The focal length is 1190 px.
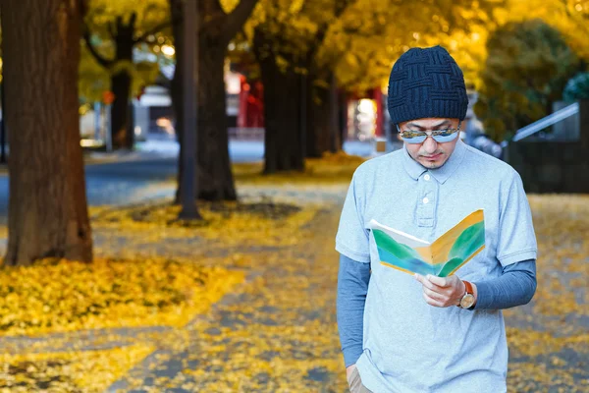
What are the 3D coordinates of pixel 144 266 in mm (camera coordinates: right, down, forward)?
(-1482, 695, 11797)

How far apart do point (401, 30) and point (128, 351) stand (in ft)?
68.6

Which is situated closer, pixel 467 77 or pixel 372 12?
pixel 372 12

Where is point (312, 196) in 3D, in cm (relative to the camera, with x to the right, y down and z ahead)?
(38, 1, 2508)

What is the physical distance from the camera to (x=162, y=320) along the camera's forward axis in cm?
923

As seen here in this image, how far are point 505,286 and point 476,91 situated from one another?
127 ft

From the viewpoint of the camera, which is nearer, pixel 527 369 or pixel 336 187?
pixel 527 369

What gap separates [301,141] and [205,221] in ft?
61.9

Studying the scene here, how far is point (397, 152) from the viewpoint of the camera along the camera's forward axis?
129 inches

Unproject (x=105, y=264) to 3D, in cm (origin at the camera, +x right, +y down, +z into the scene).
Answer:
(-186, 67, 1170)

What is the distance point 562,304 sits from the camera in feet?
33.8

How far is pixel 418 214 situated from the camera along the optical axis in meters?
3.12

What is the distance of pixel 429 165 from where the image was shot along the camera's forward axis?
312 cm

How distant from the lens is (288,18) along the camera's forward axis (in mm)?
27719

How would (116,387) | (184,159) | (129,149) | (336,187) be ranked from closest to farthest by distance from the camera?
(116,387) < (184,159) < (336,187) < (129,149)

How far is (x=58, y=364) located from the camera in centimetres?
754

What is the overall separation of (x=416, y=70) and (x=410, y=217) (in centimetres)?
39

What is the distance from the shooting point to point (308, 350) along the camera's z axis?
321 inches

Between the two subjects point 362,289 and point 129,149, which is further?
point 129,149

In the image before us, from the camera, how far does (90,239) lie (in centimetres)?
1167

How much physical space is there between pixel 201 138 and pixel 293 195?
5.05 m

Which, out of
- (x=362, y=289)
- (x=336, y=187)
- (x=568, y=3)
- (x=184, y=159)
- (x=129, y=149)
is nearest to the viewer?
(x=362, y=289)

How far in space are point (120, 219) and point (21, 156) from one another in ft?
24.3
